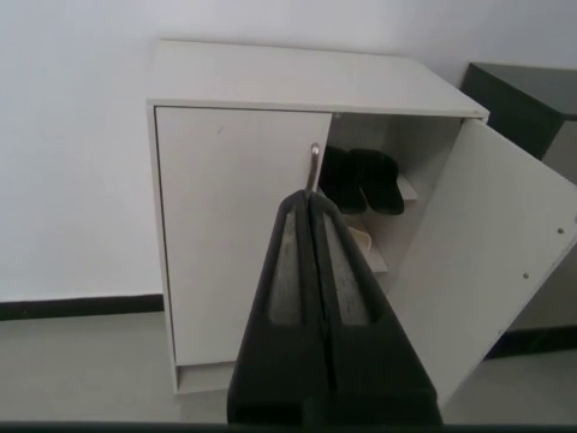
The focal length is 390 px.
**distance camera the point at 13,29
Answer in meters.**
approx. 0.643m

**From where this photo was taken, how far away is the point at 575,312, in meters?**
approx. 1.116m

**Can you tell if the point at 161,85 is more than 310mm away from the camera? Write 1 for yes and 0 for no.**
1

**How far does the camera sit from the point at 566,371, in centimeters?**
approx. 122.9cm

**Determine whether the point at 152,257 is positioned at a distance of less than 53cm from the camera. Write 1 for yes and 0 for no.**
0

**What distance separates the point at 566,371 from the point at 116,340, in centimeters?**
approx. 134.5cm

